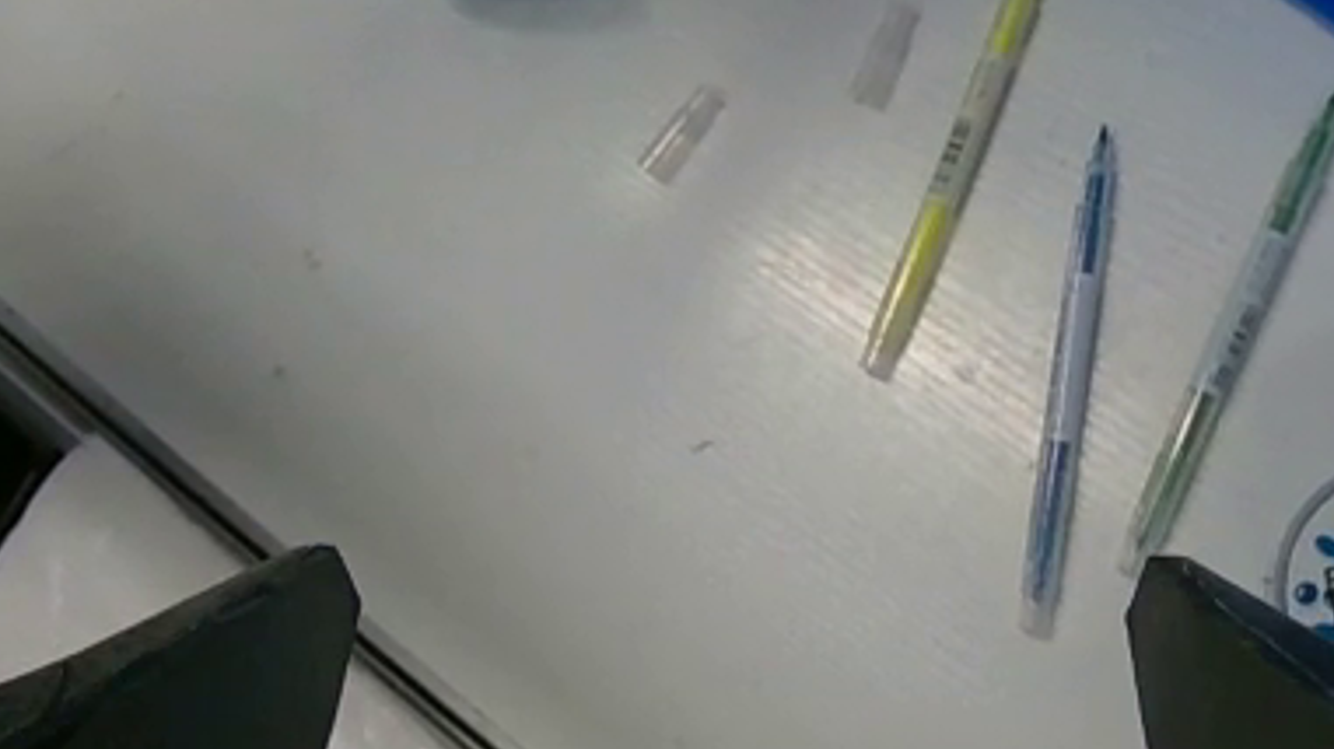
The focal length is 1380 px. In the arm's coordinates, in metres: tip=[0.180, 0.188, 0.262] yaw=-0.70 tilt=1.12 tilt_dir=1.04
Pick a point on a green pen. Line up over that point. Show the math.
Green pen: at (1244, 327)
Spot straight below the gripper: (1063, 660)
Gap right in the picture ~ 0.053 m
Gap up in the picture ~ 0.088 m
Picture right, in the arm's axes = (cos(yaw), sin(yaw)) = (cos(-0.70), sin(-0.70)) = (0.765, -0.644)
Picture up, in the arm's axes = (-sin(yaw), cos(yaw)) = (0.644, 0.765)
Move = gap right * picture right + gap up * picture up = 0.053 * (0.765, -0.644) + 0.088 * (0.644, 0.765) = (0.097, 0.033) m
Target = tip + move = (0.180, 0.188) + (0.097, 0.033) = (0.277, 0.221) m
Distance to move = sqrt(0.097**2 + 0.033**2) = 0.102 m
Lined up already (within 0.02 m)? 0.102 >= 0.02, so no
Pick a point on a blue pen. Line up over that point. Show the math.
Blue pen: at (1069, 383)
Spot straight below the gripper: (1063, 660)
Gap right in the picture ~ 0.005 m
Gap up in the picture ~ 0.076 m
Picture right, in the arm's axes = (cos(yaw), sin(yaw)) = (cos(-0.70), sin(-0.70)) = (0.765, -0.644)
Picture up, in the arm's axes = (-sin(yaw), cos(yaw)) = (0.644, 0.765)
Move = gap right * picture right + gap up * picture up = 0.005 * (0.765, -0.644) + 0.076 * (0.644, 0.765) = (0.053, 0.055) m
Target = tip + move = (0.180, 0.188) + (0.053, 0.055) = (0.233, 0.243) m
Distance to move = sqrt(0.053**2 + 0.055**2) = 0.076 m
Lined up already (within 0.02 m)? 0.076 >= 0.02, so no
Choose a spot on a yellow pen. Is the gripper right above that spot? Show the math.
Yellow pen: at (964, 148)
Spot straight below the gripper: (1063, 660)
Gap right in the picture ~ -0.021 m
Gap up in the picture ~ 0.148 m
Picture right, in the arm's axes = (cos(yaw), sin(yaw)) = (cos(-0.70), sin(-0.70)) = (0.765, -0.644)
Picture up, in the arm's axes = (-sin(yaw), cos(yaw)) = (0.644, 0.765)
Move = gap right * picture right + gap up * picture up = -0.021 * (0.765, -0.644) + 0.148 * (0.644, 0.765) = (0.079, 0.127) m
Target = tip + move = (0.180, 0.188) + (0.079, 0.127) = (0.259, 0.315) m
Distance to move = sqrt(0.079**2 + 0.127**2) = 0.150 m
Lined up (within 0.02 m)? 0.150 >= 0.02, so no
